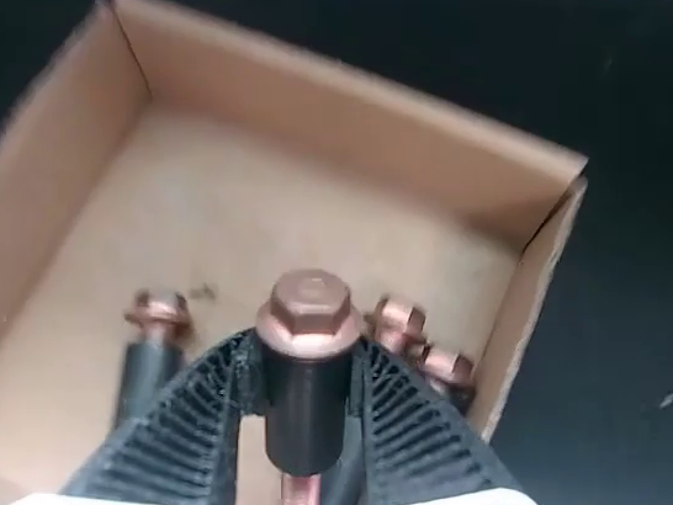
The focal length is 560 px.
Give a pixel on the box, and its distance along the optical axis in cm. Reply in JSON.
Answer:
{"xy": [346, 102], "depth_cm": 18.0}

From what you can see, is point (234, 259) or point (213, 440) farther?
point (234, 259)

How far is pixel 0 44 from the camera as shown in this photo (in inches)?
9.15

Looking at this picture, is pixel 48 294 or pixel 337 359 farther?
pixel 48 294

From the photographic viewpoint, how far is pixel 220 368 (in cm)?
11.2

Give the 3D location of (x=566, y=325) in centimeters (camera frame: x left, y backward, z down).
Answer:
(-7.5, -18.7, 2.4)

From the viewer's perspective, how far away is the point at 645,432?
0.575 ft

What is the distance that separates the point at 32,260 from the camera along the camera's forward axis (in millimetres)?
185

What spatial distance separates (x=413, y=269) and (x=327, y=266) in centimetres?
2.9

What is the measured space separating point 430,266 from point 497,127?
0.062m

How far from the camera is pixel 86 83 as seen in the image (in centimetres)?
18.0

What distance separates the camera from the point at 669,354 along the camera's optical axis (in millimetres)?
182

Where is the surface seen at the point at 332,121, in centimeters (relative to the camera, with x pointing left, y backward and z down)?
(0.1, -18.9, -4.4)

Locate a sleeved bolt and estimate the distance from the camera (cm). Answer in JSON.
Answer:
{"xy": [302, 400], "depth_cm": 12.2}

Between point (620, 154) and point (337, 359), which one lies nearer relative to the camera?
point (337, 359)

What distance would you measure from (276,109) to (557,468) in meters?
0.147

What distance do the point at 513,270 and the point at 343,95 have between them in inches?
3.17

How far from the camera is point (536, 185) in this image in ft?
0.578

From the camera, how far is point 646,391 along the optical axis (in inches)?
7.05
